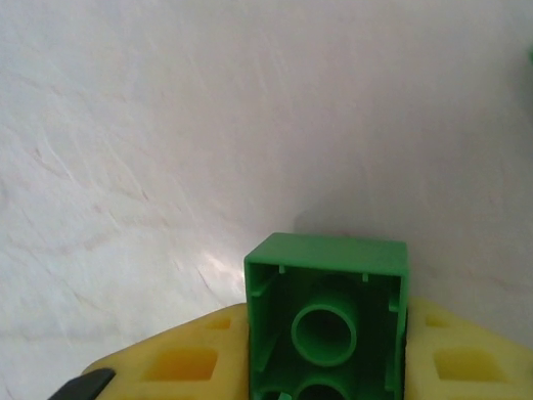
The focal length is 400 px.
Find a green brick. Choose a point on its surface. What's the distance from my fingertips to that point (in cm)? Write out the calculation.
Where the fingertips would meet: pixel (324, 325), depth ≈ 9.3 cm
Green brick: pixel (326, 298), depth ≈ 7.7 cm
Forward = object depth - fingertip depth = 7.7 - 9.3 = -1.6 cm
Right of the fingertips ≈ 0.0 cm
Down from the fingertips ≈ -1.1 cm
Straight-line distance = √(forward² + right² + down²) = √((-1.6)² + 0.0² + (-1.1)²) = 1.9 cm
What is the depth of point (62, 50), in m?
0.110
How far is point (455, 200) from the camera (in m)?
0.091
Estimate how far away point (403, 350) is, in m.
0.071
